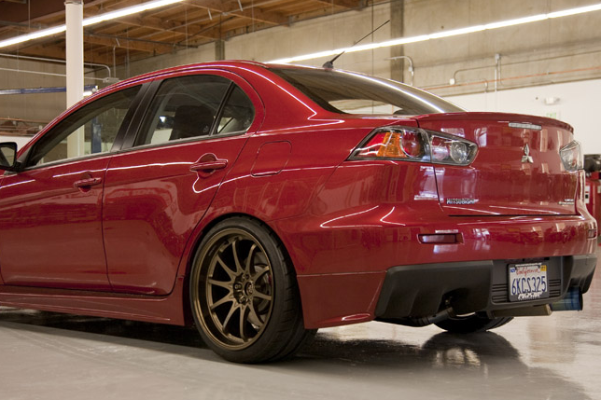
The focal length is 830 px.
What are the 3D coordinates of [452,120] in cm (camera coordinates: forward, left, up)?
(309, -56, 29)

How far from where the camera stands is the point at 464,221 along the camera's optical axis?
9.92 feet

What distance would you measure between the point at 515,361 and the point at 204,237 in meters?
1.39

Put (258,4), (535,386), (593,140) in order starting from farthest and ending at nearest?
(258,4) → (593,140) → (535,386)

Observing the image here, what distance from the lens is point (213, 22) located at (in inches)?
906

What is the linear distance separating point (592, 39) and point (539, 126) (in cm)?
1404

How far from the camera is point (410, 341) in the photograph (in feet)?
13.2

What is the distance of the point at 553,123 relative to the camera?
3415mm

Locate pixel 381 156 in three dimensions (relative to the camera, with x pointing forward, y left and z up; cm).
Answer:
(299, -29, 16)

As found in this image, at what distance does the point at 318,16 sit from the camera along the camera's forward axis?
856 inches

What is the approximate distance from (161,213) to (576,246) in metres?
1.72

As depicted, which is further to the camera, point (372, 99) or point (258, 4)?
point (258, 4)

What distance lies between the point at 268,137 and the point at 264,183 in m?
0.21

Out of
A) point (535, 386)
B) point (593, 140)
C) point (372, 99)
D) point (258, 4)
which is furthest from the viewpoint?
point (258, 4)

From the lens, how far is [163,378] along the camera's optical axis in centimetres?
307

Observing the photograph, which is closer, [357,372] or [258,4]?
[357,372]

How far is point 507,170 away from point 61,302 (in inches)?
88.9

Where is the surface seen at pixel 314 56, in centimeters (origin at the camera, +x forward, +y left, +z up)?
(1998, -32, 346)

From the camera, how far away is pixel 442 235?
2.96 meters

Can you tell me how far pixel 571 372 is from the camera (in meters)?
3.26

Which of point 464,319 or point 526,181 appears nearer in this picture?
point 526,181

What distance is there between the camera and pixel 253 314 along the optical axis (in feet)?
10.7

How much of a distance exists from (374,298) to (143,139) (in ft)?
4.93
